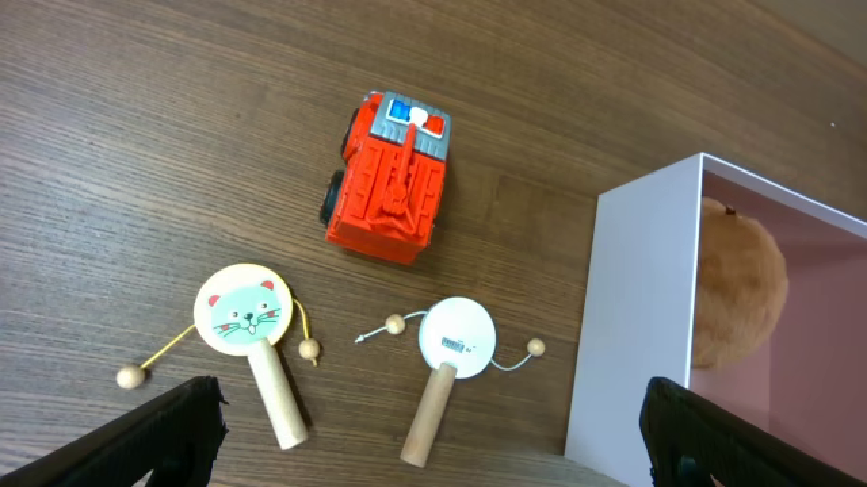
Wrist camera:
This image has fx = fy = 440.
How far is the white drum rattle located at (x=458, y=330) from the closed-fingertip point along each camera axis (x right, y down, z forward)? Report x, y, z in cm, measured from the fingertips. 1.6, 2.0, 17.8
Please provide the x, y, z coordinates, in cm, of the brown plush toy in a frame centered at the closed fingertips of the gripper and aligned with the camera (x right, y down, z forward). 17.6, -0.7, 15.3
